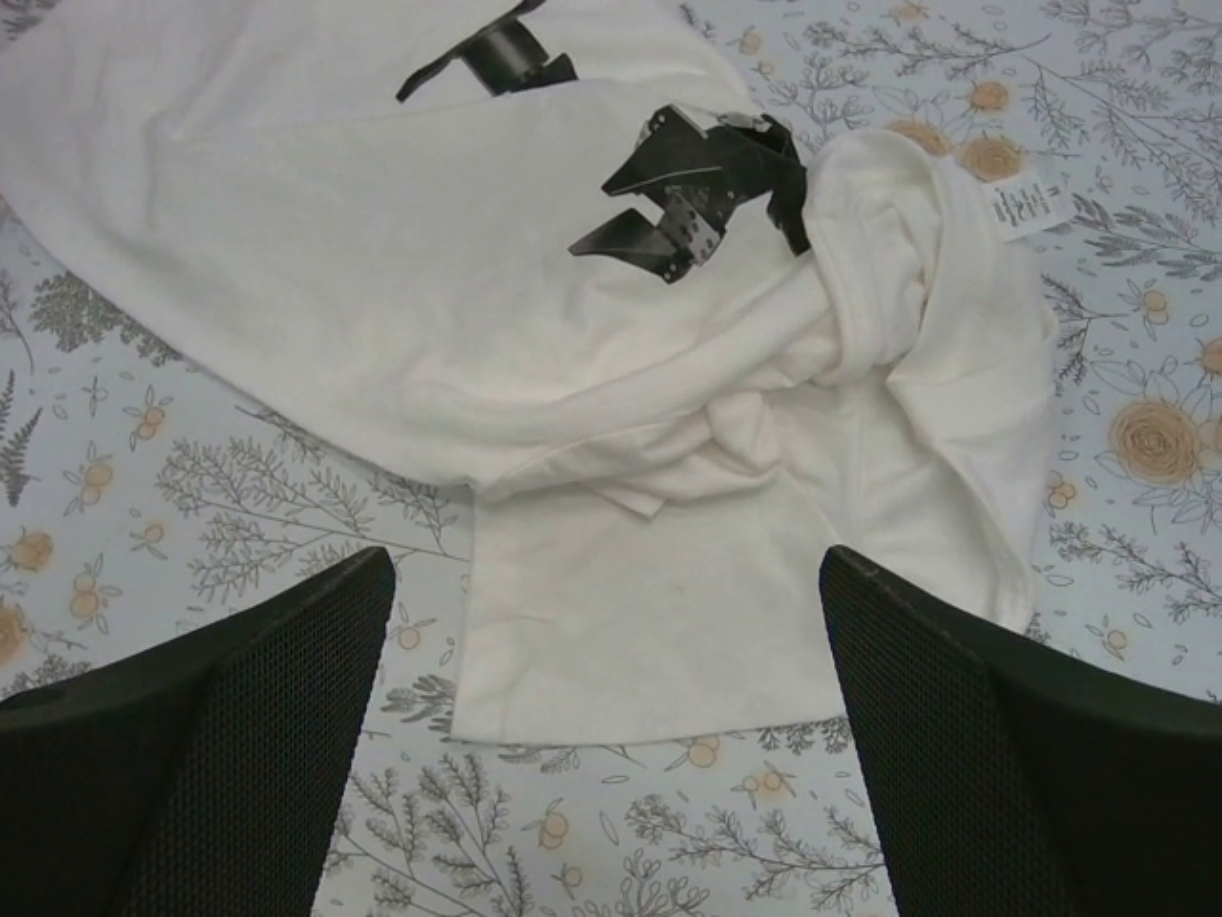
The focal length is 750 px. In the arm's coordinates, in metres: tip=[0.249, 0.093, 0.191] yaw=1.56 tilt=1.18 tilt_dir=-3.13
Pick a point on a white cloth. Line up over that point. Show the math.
White cloth: pixel (350, 249)
Spot straight below the gripper: (631, 638)
Error right in the picture ≈ -0.142 m
Error up in the picture ≈ 0.192 m
Picture right, in the arm's axes = (cos(yaw), sin(yaw)) = (cos(1.56), sin(1.56)) = (0.011, 1.000)
Picture up, in the arm's axes = (-sin(yaw), cos(yaw)) = (-1.000, 0.011)
Move = error right × picture right + error up × picture up = -0.142 × (0.011, 1.000) + 0.192 × (-1.000, 0.011) = (-0.194, -0.140) m
Target = tip + move = (0.249, 0.093) + (-0.194, -0.140) = (0.055, -0.047) m
Distance to move = √((-0.194)² + (-0.140)²) = 0.239 m
Already lined up (within 0.02 m)? 0.239 ≥ 0.02, so no
